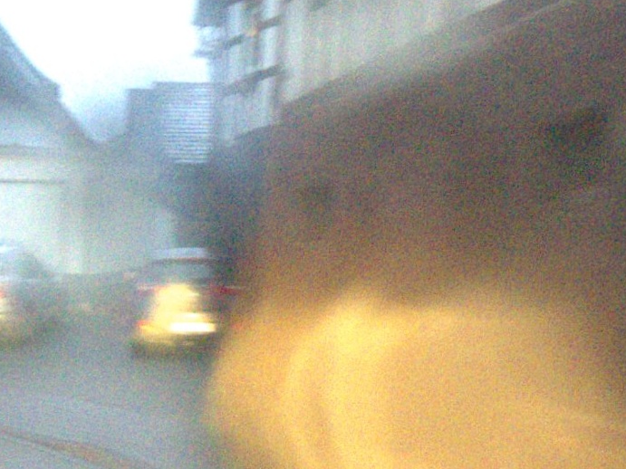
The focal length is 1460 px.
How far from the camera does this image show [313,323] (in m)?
12.2

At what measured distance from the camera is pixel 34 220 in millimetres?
28185

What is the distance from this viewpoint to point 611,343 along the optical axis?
7.75 metres

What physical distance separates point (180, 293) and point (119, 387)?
404cm

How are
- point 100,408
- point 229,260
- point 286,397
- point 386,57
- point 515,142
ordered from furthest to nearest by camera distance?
point 229,260 > point 100,408 > point 286,397 > point 386,57 > point 515,142

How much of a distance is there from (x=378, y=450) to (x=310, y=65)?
3609 millimetres

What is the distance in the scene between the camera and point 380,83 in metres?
10.8

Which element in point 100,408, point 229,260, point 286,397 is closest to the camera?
point 286,397

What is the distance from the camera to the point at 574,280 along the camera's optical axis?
818cm

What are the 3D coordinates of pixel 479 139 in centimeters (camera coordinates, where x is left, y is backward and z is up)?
(-102, -926, 55)

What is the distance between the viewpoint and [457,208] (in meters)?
9.56

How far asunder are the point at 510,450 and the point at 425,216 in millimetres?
1981

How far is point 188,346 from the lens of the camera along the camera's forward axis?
67.7ft

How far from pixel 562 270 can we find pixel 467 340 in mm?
1246

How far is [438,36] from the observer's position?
32.5 feet

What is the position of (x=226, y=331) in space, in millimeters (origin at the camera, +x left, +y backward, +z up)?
(1210, -20680, -1307)

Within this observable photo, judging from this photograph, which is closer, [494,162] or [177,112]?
[494,162]

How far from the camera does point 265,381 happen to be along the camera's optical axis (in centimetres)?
1307

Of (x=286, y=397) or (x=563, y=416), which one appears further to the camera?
(x=286, y=397)

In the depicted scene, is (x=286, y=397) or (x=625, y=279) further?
(x=286, y=397)

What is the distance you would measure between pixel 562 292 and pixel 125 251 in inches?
936

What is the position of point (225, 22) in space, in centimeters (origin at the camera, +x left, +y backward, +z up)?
(165, -2757, 379)

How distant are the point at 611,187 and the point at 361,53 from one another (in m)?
3.76
